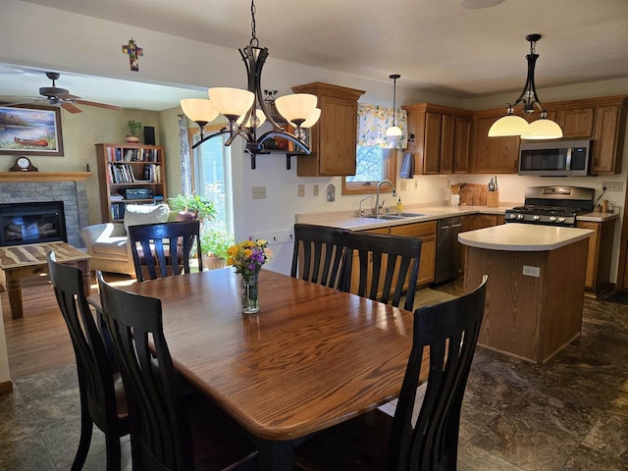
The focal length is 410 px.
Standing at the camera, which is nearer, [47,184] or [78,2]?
[78,2]

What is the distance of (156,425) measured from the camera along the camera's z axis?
1210 mm

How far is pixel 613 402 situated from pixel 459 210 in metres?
3.03

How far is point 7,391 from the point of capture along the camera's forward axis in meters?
2.49

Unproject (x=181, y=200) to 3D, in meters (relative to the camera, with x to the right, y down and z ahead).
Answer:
(-1.89, -0.50, 5.84)

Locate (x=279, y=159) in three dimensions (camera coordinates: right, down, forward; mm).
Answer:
(-324, -708, 3816)

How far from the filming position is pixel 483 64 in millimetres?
3881

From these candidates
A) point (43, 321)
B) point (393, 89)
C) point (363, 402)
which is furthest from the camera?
point (393, 89)

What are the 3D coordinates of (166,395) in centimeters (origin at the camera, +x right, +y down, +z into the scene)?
(-40, 43, 110)

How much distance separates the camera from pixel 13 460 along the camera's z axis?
1.92 metres

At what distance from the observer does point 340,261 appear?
92.4 inches

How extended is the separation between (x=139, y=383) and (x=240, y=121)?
4.41 feet

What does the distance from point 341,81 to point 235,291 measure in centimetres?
296

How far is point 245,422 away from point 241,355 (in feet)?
1.18

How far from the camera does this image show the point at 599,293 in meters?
4.43

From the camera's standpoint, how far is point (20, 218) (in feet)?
19.6

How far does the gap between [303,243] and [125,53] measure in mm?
1816

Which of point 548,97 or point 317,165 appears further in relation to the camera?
point 548,97

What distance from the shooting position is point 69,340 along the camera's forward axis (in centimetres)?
330

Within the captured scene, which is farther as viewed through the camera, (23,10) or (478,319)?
(23,10)

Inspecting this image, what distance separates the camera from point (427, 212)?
4906mm

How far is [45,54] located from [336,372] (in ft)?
8.67

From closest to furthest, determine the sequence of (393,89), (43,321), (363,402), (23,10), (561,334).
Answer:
(363,402)
(23,10)
(561,334)
(43,321)
(393,89)
